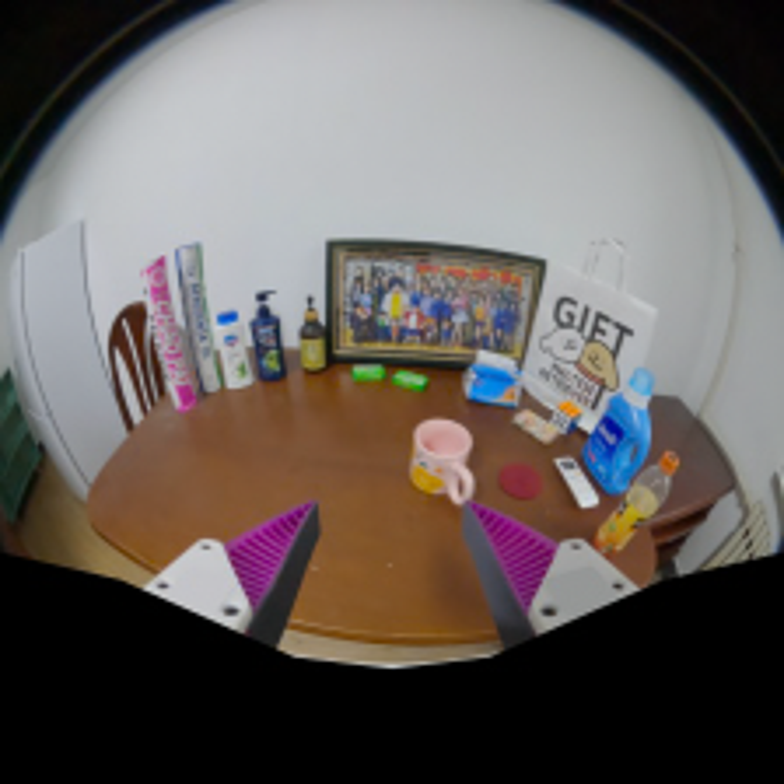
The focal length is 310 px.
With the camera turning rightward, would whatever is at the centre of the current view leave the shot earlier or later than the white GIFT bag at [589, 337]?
earlier
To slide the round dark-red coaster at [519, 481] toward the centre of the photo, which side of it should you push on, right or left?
right
